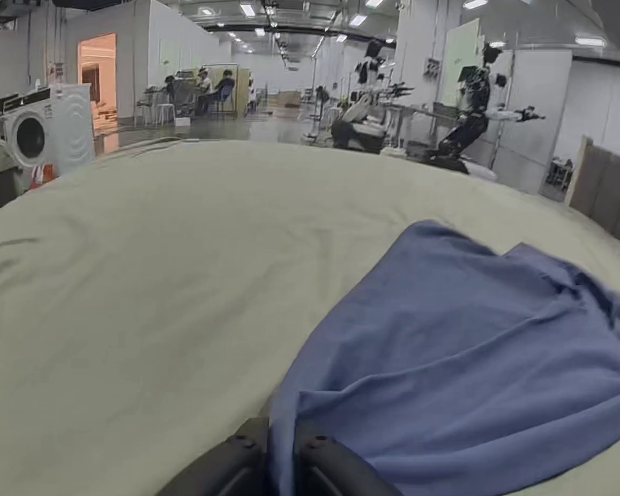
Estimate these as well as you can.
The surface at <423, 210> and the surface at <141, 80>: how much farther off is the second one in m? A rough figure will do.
5.2 m

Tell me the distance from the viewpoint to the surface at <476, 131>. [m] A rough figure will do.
2.5 m

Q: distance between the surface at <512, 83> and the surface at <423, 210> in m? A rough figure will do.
3.7 m

